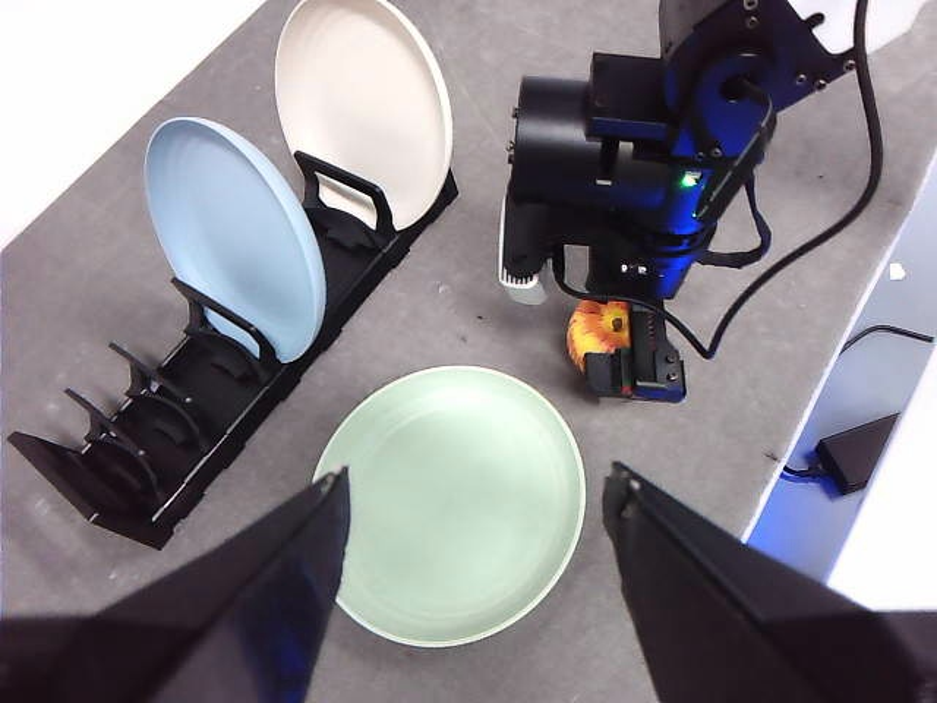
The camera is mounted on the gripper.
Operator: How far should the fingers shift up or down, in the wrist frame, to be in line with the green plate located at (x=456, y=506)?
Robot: down by 8.0 inches
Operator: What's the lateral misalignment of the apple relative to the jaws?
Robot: right by 3.2 inches
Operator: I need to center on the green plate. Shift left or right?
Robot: left
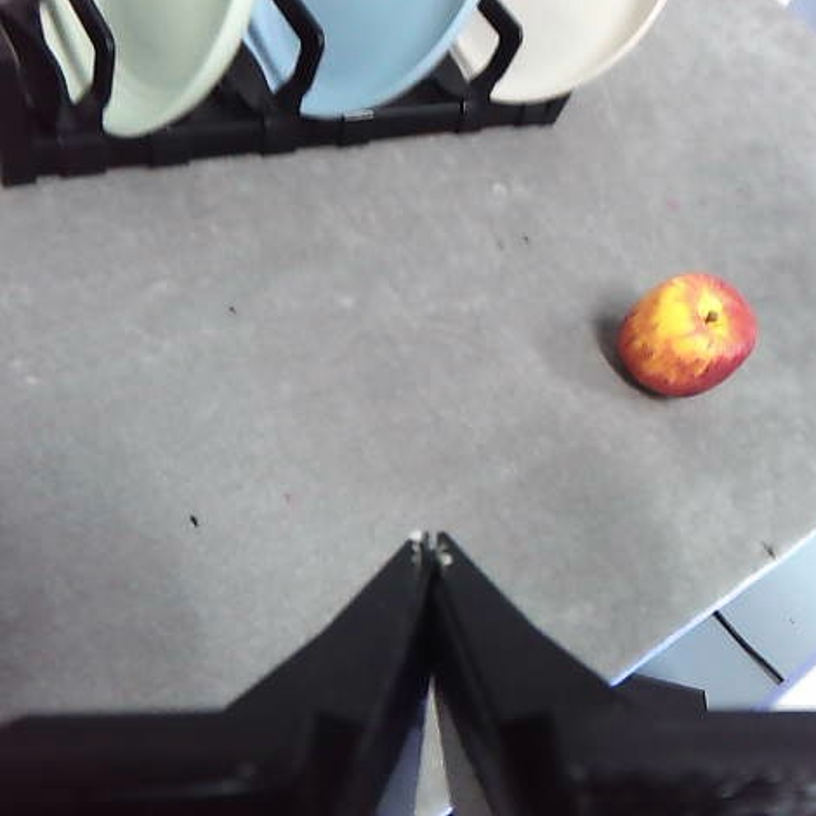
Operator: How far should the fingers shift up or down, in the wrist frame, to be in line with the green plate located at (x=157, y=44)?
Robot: up by 4.0 inches
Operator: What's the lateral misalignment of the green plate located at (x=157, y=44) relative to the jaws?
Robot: left by 5.7 inches
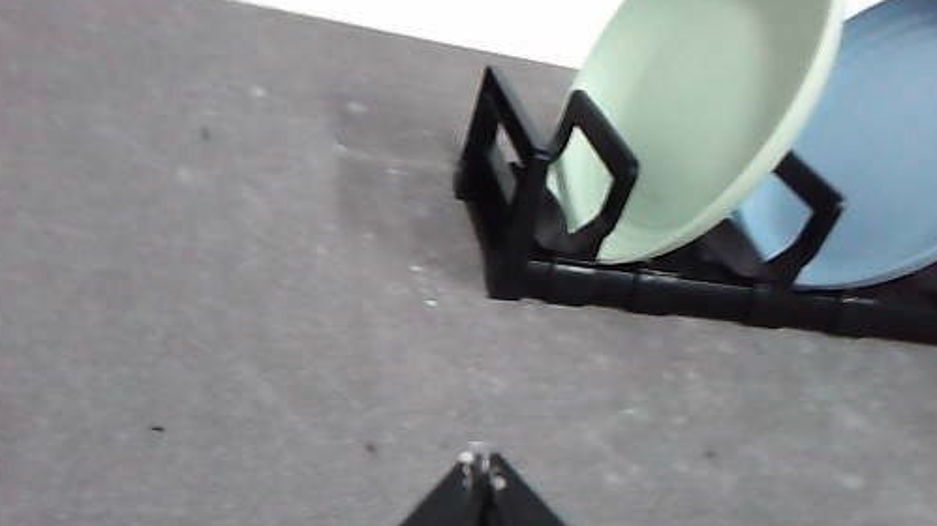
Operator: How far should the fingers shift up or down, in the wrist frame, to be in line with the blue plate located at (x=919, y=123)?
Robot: up by 0.1 inches
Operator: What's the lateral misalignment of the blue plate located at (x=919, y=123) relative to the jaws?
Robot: right by 9.7 inches
